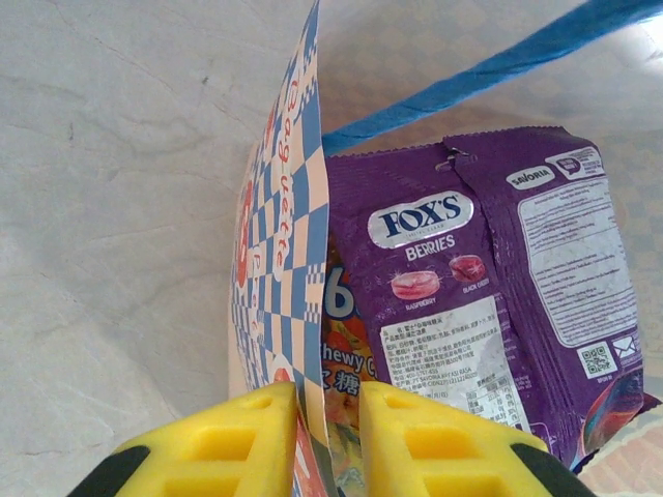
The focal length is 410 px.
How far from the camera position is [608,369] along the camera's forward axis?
158 mm

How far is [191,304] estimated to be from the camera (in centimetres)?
32.7

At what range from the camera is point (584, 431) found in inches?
6.32

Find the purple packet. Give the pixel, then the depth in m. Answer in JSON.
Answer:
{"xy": [497, 291], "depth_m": 0.157}

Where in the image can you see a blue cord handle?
(497, 72)

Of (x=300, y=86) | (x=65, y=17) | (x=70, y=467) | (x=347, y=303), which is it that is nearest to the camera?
(x=300, y=86)

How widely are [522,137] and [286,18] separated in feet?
0.957

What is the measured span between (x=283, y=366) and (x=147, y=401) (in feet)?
0.825

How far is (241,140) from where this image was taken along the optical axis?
35.5 centimetres

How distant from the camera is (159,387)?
1.024ft

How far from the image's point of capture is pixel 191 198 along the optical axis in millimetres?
335

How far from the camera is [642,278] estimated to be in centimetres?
25.5

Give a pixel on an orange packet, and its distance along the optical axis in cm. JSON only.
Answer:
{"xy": [347, 384], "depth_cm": 21.5}

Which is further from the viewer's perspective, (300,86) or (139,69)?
(139,69)

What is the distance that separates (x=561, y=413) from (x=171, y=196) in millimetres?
297

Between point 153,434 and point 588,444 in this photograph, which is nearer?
point 153,434

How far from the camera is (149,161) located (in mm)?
325

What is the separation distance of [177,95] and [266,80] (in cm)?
8.1

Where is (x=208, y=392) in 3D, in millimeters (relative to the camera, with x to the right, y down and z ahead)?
(-94, 115, 325)

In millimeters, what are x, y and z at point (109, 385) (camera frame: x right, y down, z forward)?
(-161, 101, 300)
